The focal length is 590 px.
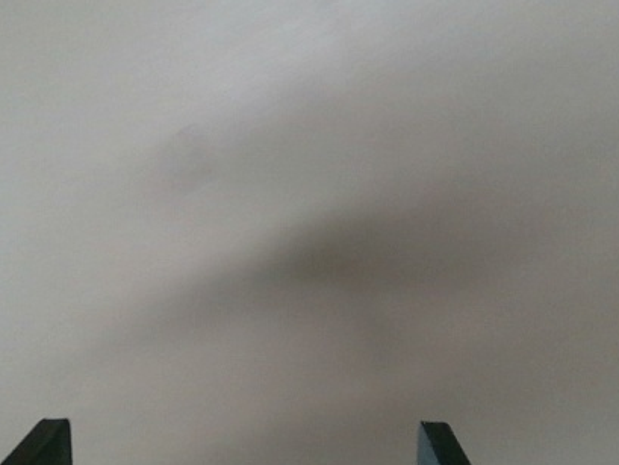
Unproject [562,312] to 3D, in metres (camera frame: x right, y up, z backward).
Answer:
(0.129, -0.041, -0.306)

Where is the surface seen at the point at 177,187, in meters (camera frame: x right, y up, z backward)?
(-0.067, 0.023, -0.295)

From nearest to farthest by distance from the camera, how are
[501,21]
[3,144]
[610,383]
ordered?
[501,21] → [3,144] → [610,383]

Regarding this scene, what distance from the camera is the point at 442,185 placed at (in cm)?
28.9

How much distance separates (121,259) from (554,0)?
0.802 ft

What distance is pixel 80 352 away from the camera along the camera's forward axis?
324 millimetres

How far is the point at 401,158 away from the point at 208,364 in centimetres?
15.2

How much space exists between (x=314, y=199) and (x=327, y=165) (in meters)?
0.018

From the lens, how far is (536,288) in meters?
0.303

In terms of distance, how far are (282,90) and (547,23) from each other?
12.4 centimetres

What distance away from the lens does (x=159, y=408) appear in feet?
1.088

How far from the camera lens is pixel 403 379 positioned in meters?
0.320

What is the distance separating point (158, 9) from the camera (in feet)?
0.885

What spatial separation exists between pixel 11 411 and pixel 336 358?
0.634 ft

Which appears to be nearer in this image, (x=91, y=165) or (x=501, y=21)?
(x=501, y=21)

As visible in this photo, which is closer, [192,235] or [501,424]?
[192,235]

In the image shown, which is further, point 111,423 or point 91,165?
point 111,423

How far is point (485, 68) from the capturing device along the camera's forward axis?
273 millimetres

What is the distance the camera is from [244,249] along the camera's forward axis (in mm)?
303

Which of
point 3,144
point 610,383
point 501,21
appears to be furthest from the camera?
point 610,383

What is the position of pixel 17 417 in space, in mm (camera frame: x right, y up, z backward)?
(-171, -108, -338)

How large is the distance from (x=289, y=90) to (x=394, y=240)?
91 millimetres

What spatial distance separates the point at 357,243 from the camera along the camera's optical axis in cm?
30.0
